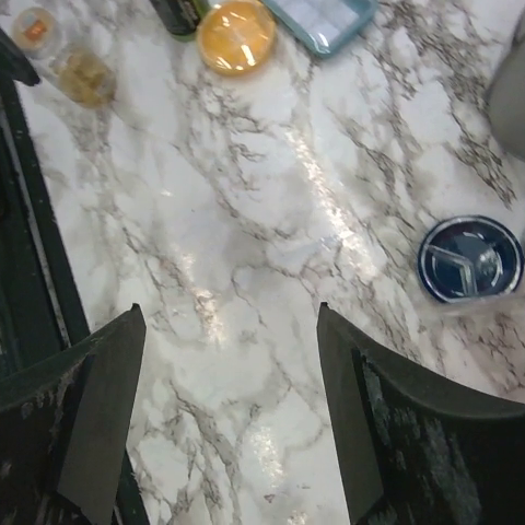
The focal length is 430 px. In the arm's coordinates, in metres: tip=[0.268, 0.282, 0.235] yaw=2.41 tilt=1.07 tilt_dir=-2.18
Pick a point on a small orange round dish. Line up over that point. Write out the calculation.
Small orange round dish: at (237, 32)
Where the gripper would land: (297, 336)
Error right in the image ≈ -0.046 m
Error up in the image ≈ 0.283 m
Image right, in the arm's axes = (cos(yaw), sin(yaw)) = (cos(2.41), sin(2.41)) = (-0.744, 0.668)
Image up, in the arm's axes = (-sin(yaw), cos(yaw)) = (-0.668, -0.744)
Move = error right × image right + error up × image up = -0.046 × (-0.744, 0.668) + 0.283 × (-0.668, -0.744) = (-0.155, -0.241) m
Target = tip + move = (0.268, 0.282) + (-0.155, -0.241) = (0.113, 0.041) m
Length of the move = √((-0.155)² + (-0.241)²) = 0.287 m
Lined up before the move (within 0.02 m)? 0.287 ≥ 0.02, so no
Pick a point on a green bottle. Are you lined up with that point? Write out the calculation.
Green bottle: at (182, 15)
Where the gripper would land: (297, 336)
Error right in the image ≈ -0.093 m
Error up in the image ≈ 0.290 m
Image right, in the arm's axes = (cos(yaw), sin(yaw)) = (cos(2.41), sin(2.41)) = (-0.744, 0.668)
Image up, in the arm's axes = (-sin(yaw), cos(yaw)) = (-0.668, -0.744)
Move = error right × image right + error up × image up = -0.093 × (-0.744, 0.668) + 0.290 × (-0.668, -0.744) = (-0.125, -0.278) m
Target = tip + move = (0.268, 0.282) + (-0.125, -0.278) = (0.143, 0.004) m
Length of the move = √((-0.125)² + (-0.278)²) = 0.305 m
Lined up (within 0.02 m)? 0.305 ≥ 0.02, so no
